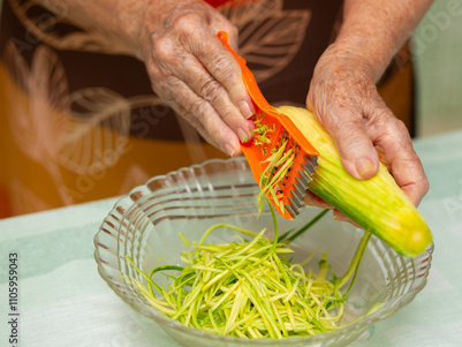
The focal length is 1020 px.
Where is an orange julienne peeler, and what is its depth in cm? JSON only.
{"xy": [273, 142], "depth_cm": 73.9}
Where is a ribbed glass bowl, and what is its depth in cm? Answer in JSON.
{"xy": [237, 206], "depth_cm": 82.1}
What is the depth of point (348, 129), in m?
0.716
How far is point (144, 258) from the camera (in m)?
0.758
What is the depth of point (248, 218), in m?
0.817
